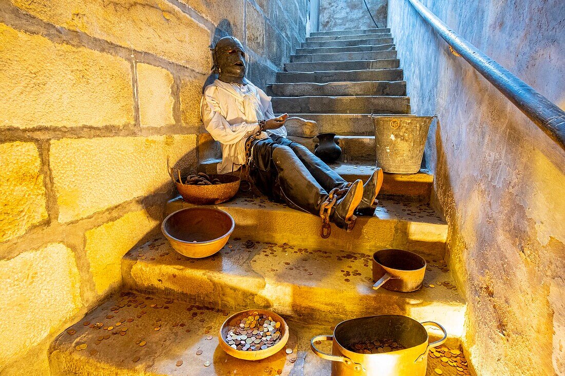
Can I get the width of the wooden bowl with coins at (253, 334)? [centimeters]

Approximately 24 centimetres.

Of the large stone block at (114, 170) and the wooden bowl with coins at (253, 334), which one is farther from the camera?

The large stone block.

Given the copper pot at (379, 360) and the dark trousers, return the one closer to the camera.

The copper pot.

